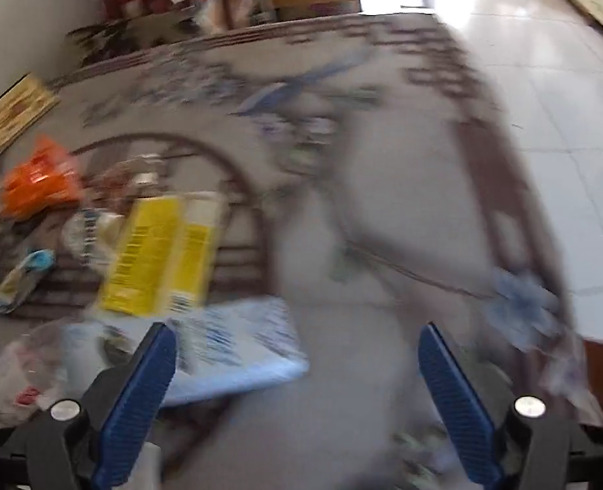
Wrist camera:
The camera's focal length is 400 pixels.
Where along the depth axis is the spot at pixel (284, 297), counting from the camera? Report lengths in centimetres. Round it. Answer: 31
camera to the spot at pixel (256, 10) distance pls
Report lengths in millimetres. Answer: 1599
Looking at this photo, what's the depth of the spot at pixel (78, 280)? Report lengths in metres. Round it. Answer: 0.35
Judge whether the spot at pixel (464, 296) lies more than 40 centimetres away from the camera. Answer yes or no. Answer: no
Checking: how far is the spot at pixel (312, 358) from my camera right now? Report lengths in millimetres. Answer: 281
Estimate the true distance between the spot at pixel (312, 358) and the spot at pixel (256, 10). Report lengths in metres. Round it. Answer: 1.76
